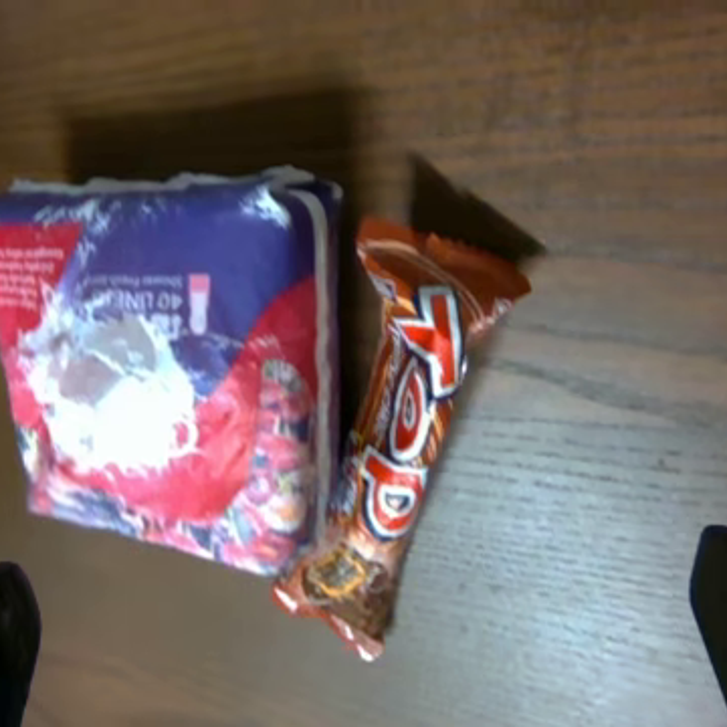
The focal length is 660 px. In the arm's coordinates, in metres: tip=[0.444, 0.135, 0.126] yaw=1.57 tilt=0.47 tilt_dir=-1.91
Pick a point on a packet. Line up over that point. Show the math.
Packet: at (451, 289)
Going straight down, the gripper lands at: (525, 367)
Error right in the picture ~ -0.018 m
Error up in the picture ~ 0.028 m
Picture right, in the arm's axes = (cos(yaw), sin(yaw)) = (cos(1.57), sin(1.57)) = (0.001, 1.000)
Picture up, in the arm's axes = (-sin(yaw), cos(yaw)) = (-1.000, 0.001)
Move = error right * picture right + error up * picture up = -0.018 * (0.001, 1.000) + 0.028 * (-1.000, 0.001) = (-0.028, -0.018) m
New position = tip + move = (0.444, 0.135) + (-0.028, -0.018) = (0.416, 0.117) m
Length of the move = sqrt((-0.028)**2 + (-0.018)**2) = 0.033 m
Lined up before the move (within 0.02 m)? 0.033 >= 0.02, so no
